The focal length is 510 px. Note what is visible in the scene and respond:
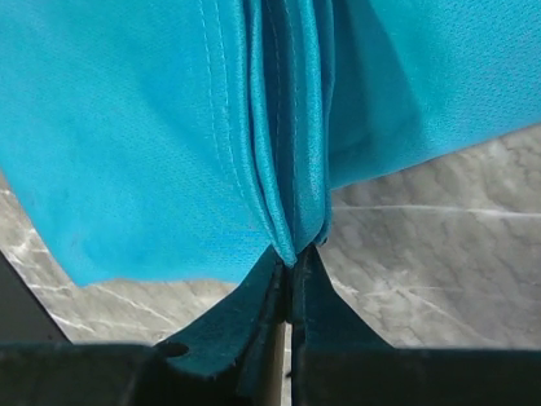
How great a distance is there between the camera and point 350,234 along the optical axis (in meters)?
0.193

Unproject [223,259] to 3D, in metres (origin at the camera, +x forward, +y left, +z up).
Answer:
(0.173, 0.016, -0.019)

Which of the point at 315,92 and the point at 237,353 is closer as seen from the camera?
the point at 237,353

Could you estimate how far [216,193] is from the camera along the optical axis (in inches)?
6.30

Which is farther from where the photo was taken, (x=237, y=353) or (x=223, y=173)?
(x=223, y=173)

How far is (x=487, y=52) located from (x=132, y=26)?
0.102 metres

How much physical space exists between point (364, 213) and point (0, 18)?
0.475 feet

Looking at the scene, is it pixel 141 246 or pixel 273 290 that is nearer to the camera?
pixel 273 290

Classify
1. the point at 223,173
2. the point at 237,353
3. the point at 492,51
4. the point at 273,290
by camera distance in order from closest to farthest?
1. the point at 237,353
2. the point at 273,290
3. the point at 492,51
4. the point at 223,173

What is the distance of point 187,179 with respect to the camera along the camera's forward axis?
0.544 ft

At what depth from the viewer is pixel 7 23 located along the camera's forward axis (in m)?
0.180

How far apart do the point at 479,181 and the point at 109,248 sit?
0.144m

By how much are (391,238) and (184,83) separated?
92 millimetres

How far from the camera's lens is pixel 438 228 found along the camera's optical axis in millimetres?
176

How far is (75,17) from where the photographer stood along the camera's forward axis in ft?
0.539

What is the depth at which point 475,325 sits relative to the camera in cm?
18.8

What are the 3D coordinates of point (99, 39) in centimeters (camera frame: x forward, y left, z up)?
(16.4, 5.4, 5.2)

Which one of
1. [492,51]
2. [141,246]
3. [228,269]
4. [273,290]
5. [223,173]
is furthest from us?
[141,246]

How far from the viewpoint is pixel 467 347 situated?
19.3 centimetres

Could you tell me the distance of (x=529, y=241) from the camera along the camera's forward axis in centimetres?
16.3

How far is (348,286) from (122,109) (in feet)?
0.357

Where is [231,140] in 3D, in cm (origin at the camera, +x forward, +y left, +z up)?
(13.6, 1.0, 1.7)

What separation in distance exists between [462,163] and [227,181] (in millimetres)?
76
